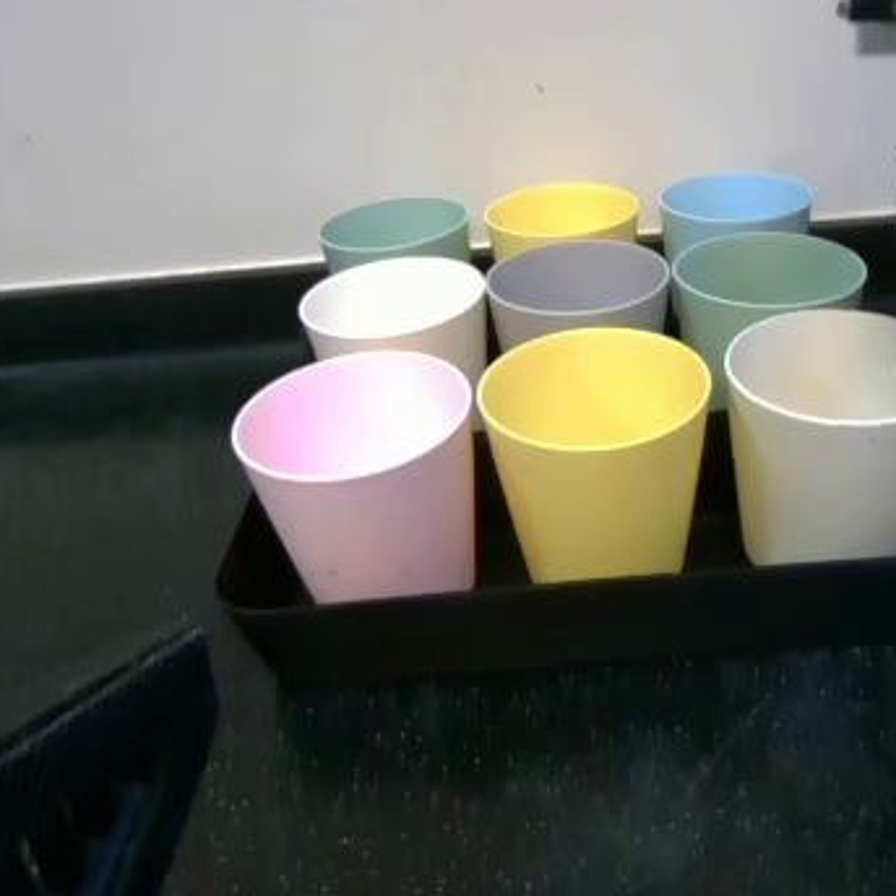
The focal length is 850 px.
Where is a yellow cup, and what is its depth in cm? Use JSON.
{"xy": [597, 392], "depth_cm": 30.3}
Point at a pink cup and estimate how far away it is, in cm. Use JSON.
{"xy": [355, 431], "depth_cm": 30.1}
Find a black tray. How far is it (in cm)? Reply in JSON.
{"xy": [720, 608], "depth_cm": 27.2}
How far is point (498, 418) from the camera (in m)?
0.277
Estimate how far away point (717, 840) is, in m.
0.232
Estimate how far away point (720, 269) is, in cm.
36.7
